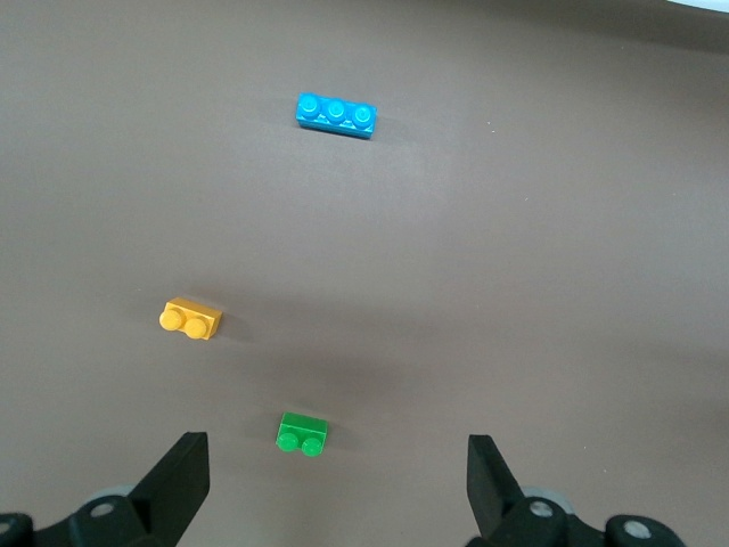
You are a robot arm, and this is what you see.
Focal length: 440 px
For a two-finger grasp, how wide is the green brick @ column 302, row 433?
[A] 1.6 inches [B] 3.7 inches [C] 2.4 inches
[C] 2.4 inches
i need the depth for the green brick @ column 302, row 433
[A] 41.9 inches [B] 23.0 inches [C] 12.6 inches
[B] 23.0 inches
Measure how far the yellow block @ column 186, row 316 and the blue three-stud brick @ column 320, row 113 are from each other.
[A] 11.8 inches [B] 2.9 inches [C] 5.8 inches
[A] 11.8 inches
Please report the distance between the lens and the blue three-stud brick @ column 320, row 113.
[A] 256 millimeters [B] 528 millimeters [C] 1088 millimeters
[B] 528 millimeters
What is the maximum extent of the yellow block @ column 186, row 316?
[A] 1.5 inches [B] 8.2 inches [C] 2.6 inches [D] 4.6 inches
[C] 2.6 inches
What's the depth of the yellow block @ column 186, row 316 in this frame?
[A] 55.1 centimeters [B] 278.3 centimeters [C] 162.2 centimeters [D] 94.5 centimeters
[A] 55.1 centimeters
